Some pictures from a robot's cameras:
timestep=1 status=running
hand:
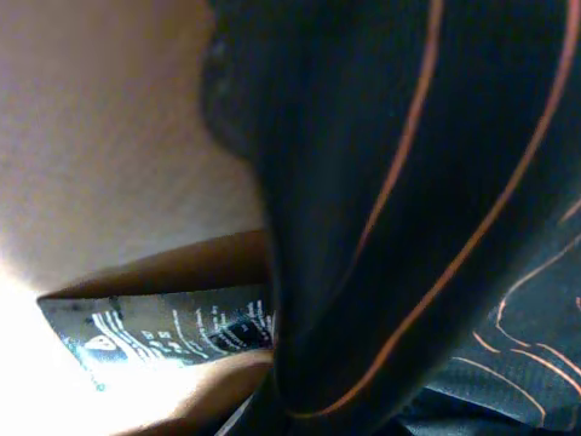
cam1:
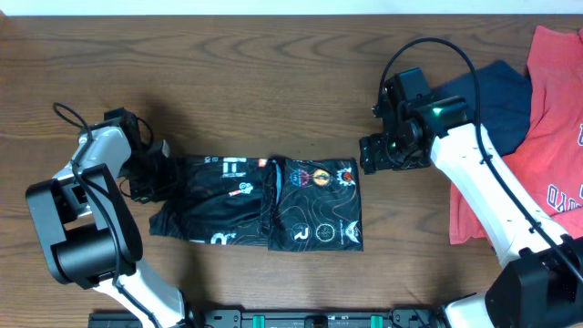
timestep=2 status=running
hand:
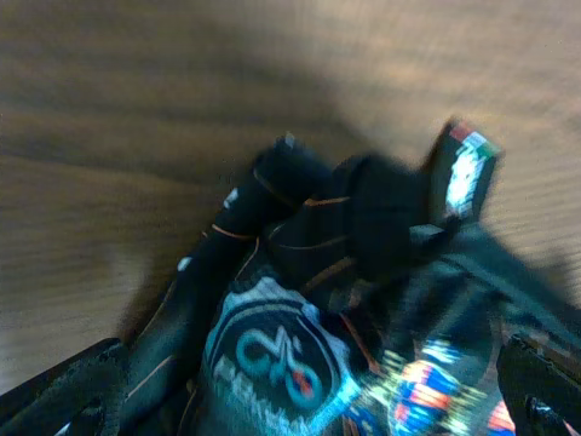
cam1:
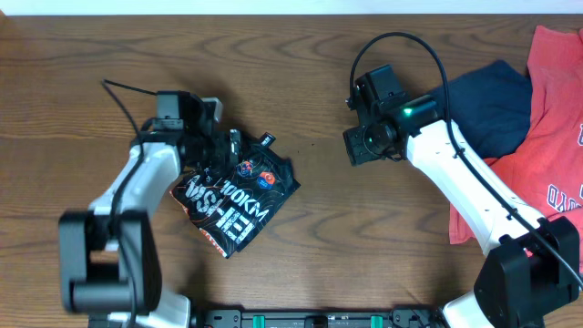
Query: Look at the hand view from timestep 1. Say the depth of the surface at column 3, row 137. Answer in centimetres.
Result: ~5.7 cm
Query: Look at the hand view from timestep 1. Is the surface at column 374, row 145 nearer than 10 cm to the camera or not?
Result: yes
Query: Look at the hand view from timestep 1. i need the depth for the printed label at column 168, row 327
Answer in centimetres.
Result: ~7.9 cm
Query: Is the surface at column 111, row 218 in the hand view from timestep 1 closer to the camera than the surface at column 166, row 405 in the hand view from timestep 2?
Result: yes
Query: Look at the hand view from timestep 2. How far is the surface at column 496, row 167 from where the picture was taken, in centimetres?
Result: ~15.8 cm
